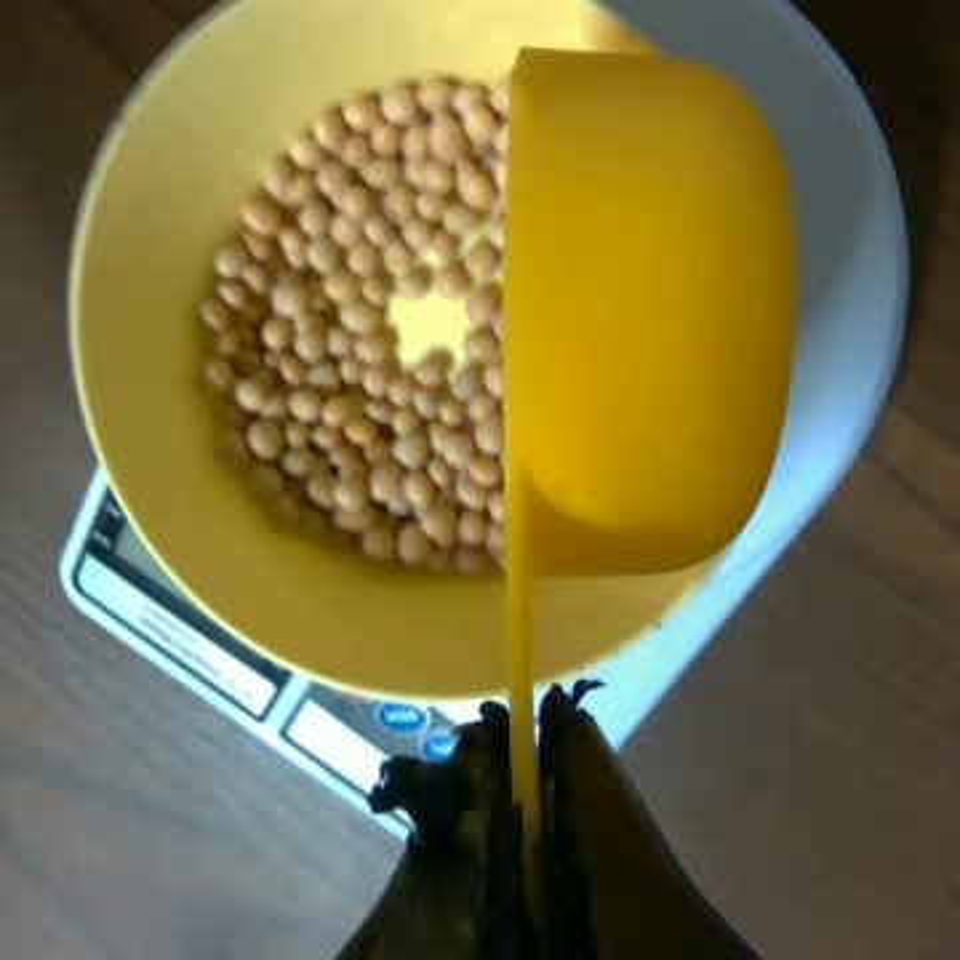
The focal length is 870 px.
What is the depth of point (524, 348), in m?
0.083
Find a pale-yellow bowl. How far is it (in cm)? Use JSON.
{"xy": [390, 630], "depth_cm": 16.5}
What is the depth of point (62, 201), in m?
0.234
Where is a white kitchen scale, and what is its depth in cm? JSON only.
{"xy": [337, 732], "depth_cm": 23.6}
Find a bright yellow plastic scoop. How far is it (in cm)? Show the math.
Position in the image: (652, 230)
Edges: (508, 442), (777, 442)
Apparent size = 777 - 508 = 269 px
Real size ≈ 2.8 cm
Depth = focal length * real size / apparent size = 870 * 2.8 / 269 = 9.1 cm
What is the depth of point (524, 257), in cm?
8.3
